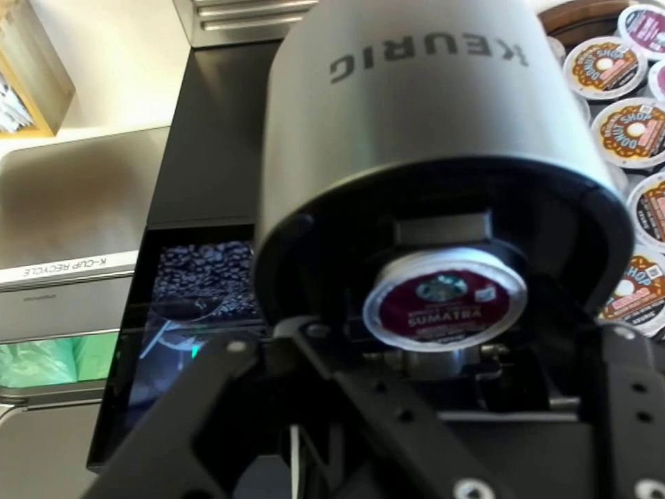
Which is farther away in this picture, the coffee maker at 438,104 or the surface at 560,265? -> The surface at 560,265.
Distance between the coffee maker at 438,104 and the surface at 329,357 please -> I'd say 70 millimetres.
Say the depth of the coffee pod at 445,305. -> 157 millimetres.
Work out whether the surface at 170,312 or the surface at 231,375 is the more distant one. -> The surface at 170,312 lies farther out.
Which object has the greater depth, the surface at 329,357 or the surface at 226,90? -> The surface at 226,90 is deeper.
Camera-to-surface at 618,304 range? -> Roughly 268 millimetres.
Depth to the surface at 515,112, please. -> 130 millimetres.
